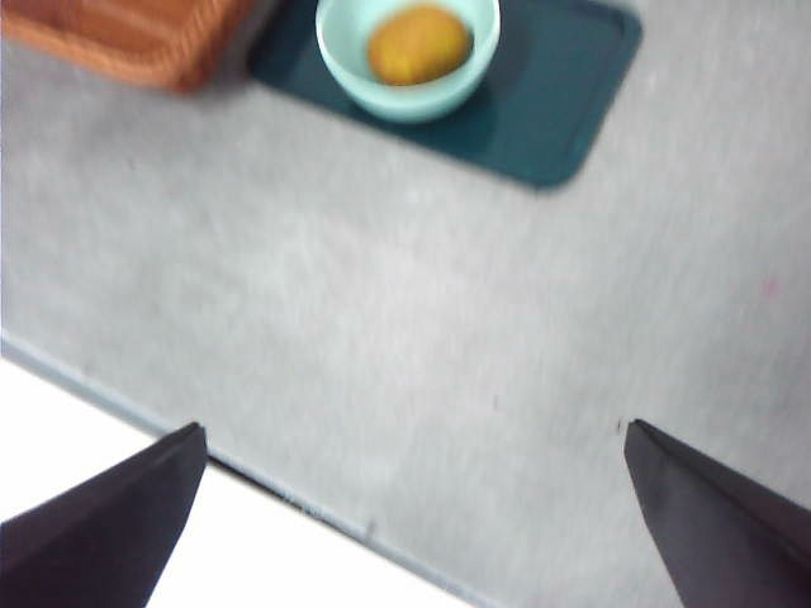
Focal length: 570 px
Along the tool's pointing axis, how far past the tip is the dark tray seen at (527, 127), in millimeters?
~319mm.
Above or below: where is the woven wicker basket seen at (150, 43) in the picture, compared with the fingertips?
Above.
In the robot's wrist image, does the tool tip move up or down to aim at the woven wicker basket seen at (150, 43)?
Up.
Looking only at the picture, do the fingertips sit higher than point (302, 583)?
Yes.
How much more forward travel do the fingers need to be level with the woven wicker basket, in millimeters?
~385mm.
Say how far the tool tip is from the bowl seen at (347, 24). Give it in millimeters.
~355mm.
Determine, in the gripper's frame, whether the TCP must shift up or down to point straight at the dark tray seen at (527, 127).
Up.
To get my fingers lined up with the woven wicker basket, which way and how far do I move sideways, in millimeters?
Left: 206mm.
